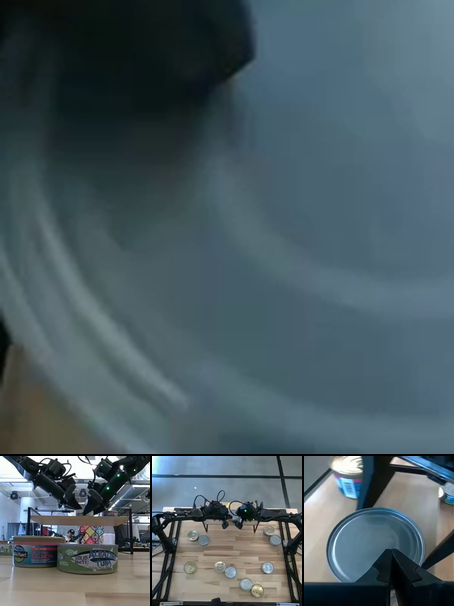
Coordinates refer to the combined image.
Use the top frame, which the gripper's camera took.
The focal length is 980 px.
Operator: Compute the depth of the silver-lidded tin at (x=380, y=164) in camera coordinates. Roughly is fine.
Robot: Roughly 0.10 metres from the viewpoint.
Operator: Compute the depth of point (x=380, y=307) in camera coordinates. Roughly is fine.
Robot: Roughly 0.10 metres from the viewpoint.
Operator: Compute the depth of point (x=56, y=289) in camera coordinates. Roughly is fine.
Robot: Roughly 0.10 metres from the viewpoint.
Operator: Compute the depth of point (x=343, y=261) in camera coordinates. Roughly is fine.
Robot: Roughly 0.10 metres from the viewpoint.
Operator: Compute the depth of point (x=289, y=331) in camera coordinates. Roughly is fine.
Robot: Roughly 0.09 metres from the viewpoint.
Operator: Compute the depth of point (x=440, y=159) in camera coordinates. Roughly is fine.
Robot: Roughly 0.10 metres from the viewpoint.
